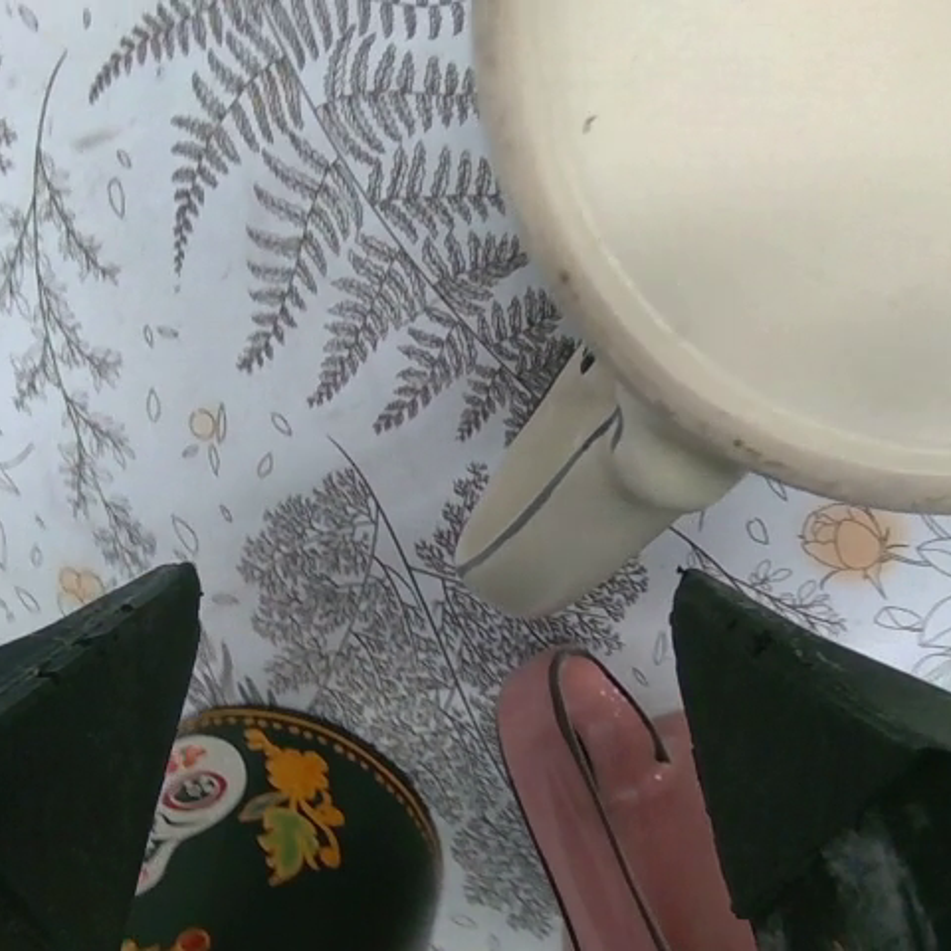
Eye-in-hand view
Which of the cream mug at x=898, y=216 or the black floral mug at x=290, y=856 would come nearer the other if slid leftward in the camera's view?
the cream mug
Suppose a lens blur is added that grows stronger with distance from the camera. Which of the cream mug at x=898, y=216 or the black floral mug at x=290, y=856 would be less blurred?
the cream mug
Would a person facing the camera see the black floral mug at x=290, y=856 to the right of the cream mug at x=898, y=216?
yes
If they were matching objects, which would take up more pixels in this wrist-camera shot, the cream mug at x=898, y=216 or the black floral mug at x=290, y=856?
the cream mug
